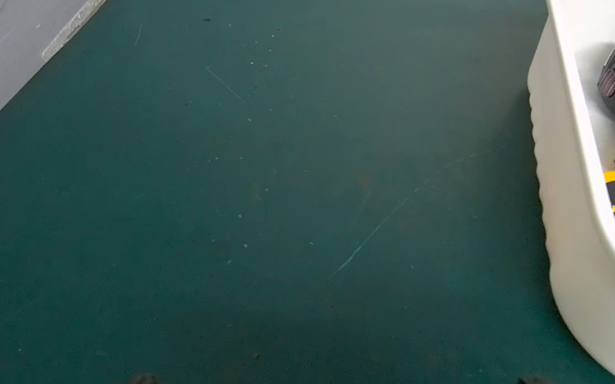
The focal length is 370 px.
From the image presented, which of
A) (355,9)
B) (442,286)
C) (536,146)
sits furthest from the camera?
(355,9)

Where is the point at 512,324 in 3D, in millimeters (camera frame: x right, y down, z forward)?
(93, 56, 161)

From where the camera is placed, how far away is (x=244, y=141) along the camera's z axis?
241 mm

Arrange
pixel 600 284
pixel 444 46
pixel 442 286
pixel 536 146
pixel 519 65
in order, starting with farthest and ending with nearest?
pixel 444 46 → pixel 519 65 → pixel 536 146 → pixel 442 286 → pixel 600 284

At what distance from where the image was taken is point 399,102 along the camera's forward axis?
255 millimetres

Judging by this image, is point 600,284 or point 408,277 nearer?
point 600,284

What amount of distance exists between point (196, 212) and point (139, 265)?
0.037 meters

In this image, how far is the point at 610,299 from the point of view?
4.88 inches

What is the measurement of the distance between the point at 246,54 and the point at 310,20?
70 millimetres

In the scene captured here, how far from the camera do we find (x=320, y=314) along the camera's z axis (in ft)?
0.563

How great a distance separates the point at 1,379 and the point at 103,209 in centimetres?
8.3

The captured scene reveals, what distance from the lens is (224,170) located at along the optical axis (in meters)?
0.228

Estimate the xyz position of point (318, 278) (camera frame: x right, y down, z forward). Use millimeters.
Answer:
(6, 40, 182)

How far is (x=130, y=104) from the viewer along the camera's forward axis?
0.270 meters

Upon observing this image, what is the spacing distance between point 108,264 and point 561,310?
0.216 metres

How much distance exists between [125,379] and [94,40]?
0.893ft

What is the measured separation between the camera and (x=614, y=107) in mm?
226

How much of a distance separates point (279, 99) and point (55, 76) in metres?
0.176

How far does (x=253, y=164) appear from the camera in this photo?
0.754 feet

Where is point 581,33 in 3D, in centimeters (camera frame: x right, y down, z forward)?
(19.5, -10.6, 24.7)

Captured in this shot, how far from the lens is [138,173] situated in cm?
23.1

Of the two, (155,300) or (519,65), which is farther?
(519,65)

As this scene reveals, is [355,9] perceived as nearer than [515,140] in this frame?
No
